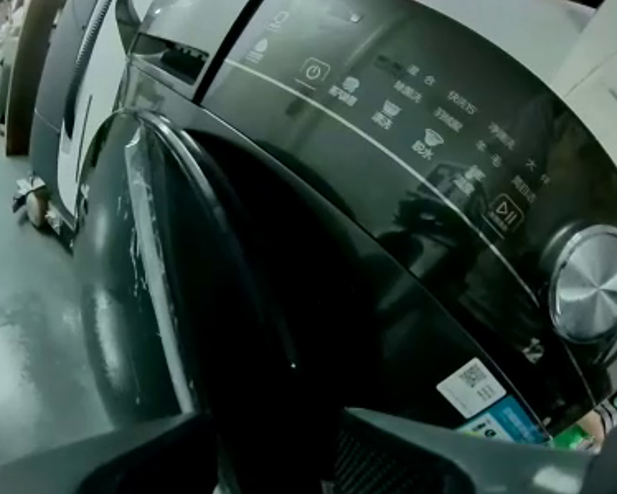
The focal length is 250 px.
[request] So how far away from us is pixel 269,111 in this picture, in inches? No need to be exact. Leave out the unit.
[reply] 6
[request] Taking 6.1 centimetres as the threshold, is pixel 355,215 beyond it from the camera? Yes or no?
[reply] yes
